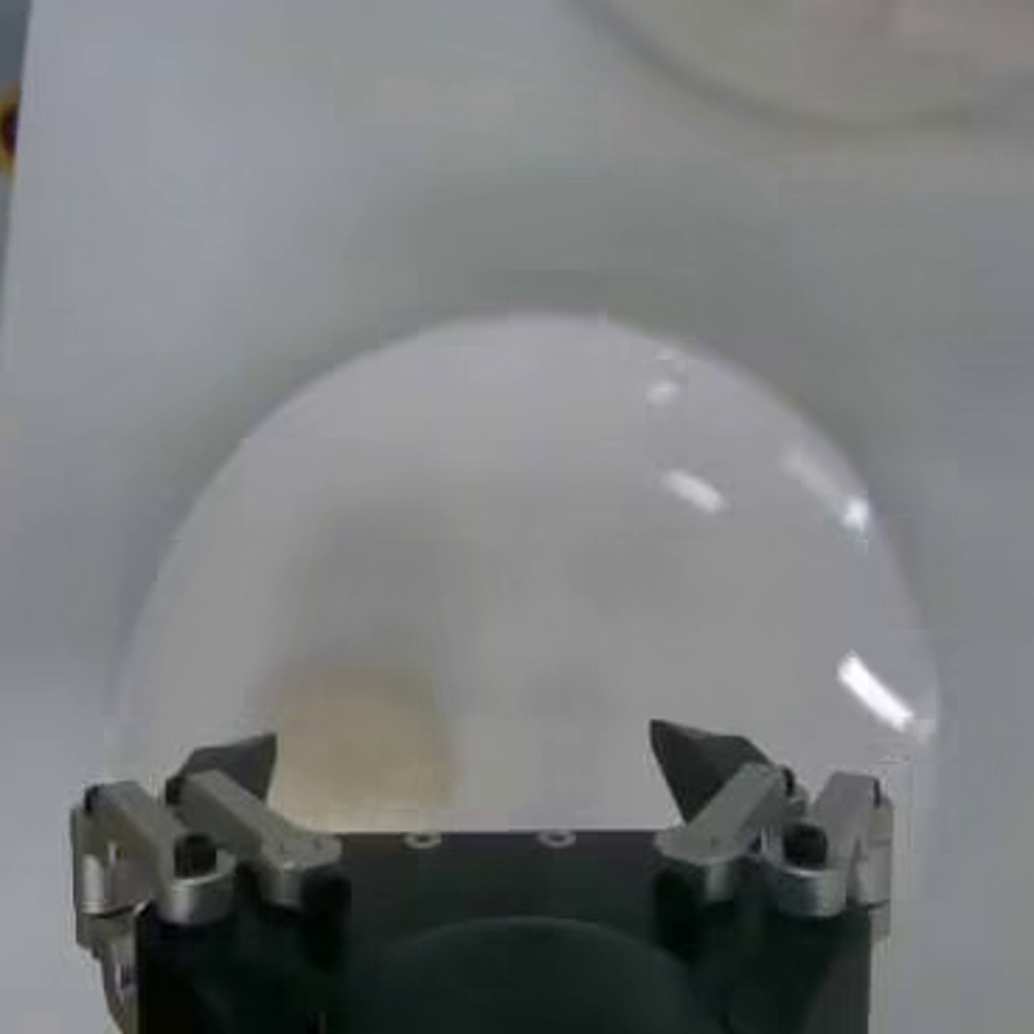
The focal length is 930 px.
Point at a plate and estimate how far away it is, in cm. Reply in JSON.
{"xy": [532, 538], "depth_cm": 36.5}
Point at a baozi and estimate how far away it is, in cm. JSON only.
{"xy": [355, 743], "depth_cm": 35.6}
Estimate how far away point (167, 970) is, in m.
0.13
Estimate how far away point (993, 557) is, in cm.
40.5
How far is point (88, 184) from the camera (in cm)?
34.8
